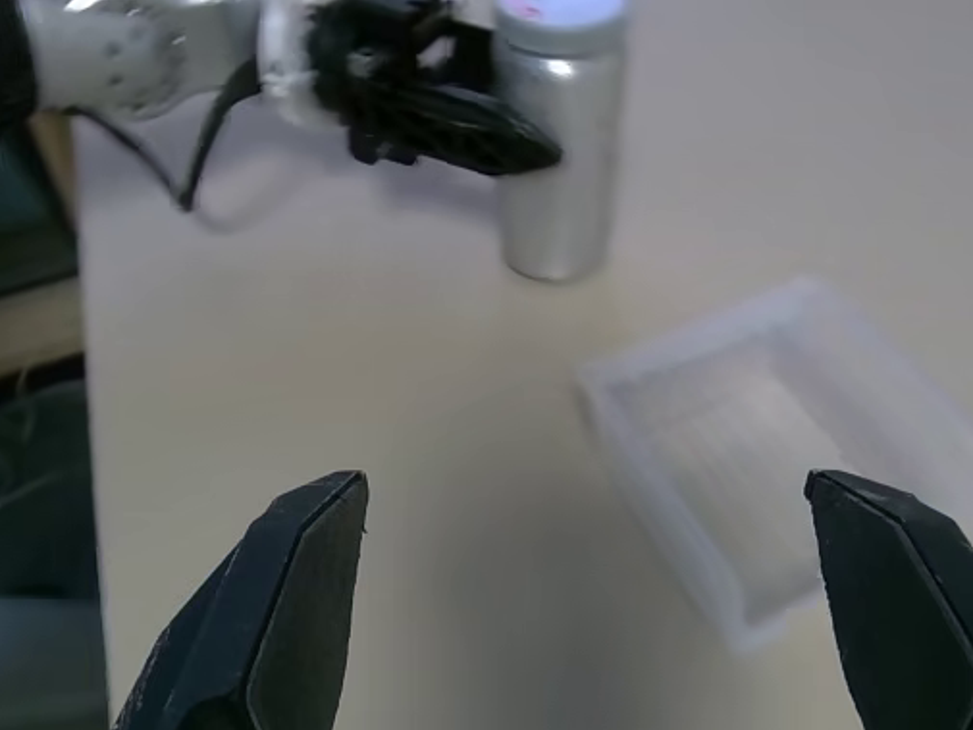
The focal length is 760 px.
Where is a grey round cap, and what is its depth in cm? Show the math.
Position in the image: (536, 22)
Endpoints: (498, 25), (625, 25)
Size in pixels = 625 − 498 = 127 px
Real size ≈ 4.7 cm
Distance from the camera = focal length × real size ÷ size in pixels = 760 × 4.7 ÷ 127 = 28.1 cm
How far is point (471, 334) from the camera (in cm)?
33.6
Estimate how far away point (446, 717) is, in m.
0.23
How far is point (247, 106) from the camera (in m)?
0.47
